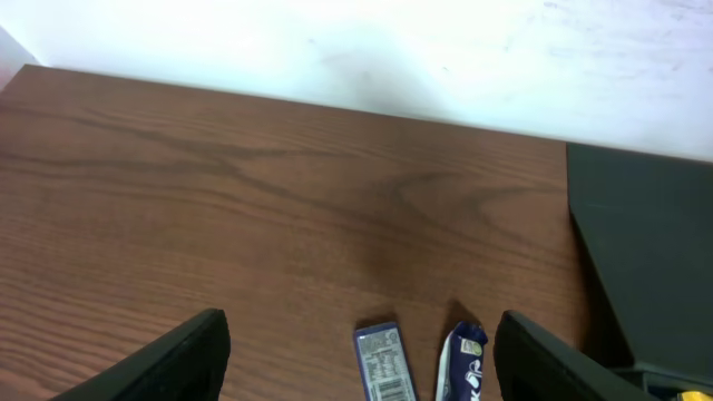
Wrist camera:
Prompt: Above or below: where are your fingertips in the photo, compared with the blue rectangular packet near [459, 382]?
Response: above

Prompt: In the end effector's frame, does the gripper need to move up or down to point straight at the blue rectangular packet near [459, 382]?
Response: down

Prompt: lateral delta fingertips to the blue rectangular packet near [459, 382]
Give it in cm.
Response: right by 7.9

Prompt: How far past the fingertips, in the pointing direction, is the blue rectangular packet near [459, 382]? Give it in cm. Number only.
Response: 12.1

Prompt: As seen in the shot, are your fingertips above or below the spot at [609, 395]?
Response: above

